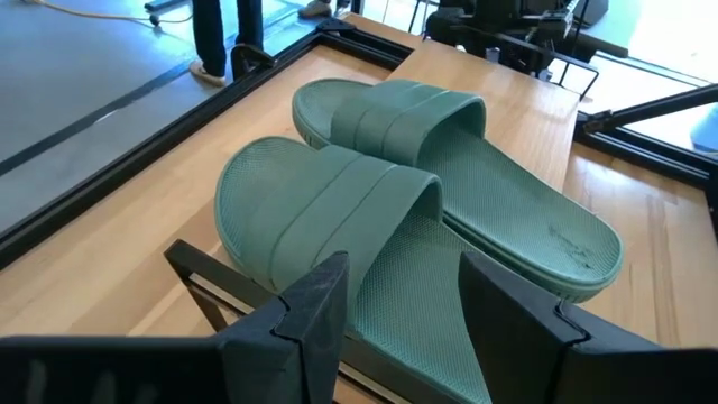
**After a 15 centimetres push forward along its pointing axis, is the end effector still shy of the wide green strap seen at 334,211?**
no

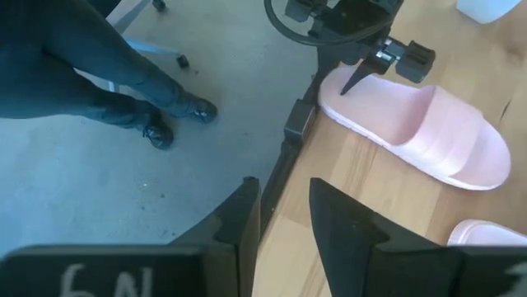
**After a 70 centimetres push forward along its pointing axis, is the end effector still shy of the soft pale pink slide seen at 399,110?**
no

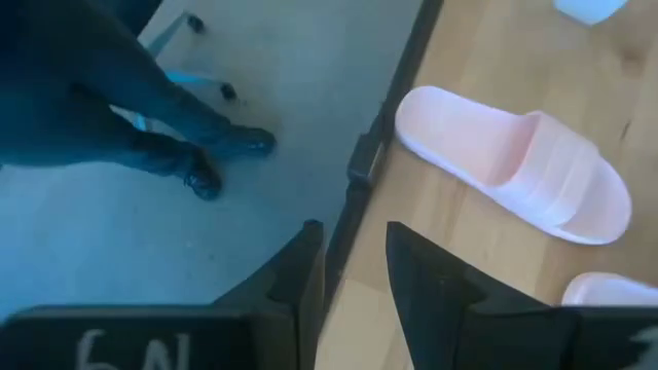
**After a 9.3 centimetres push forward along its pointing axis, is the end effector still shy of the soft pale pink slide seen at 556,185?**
yes

